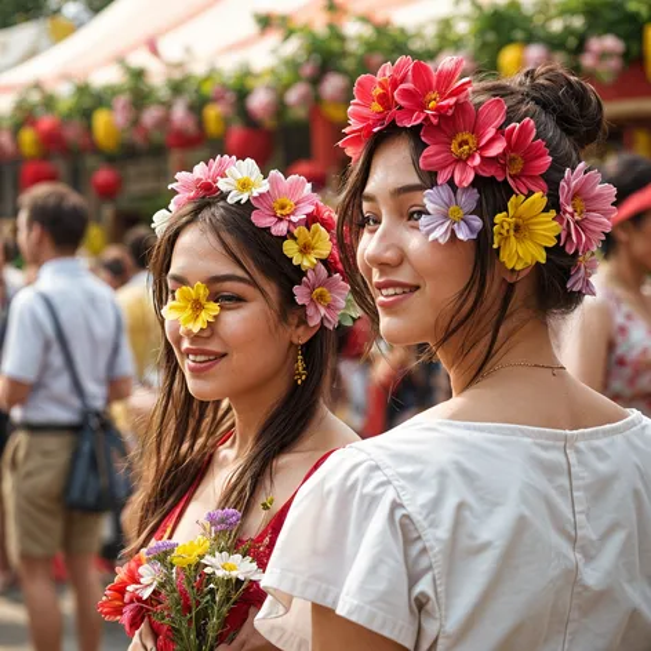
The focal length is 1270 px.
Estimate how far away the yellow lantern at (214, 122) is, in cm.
861.7
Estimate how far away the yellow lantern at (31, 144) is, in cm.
1128.9
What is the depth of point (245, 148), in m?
8.578
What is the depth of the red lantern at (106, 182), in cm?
1189.1
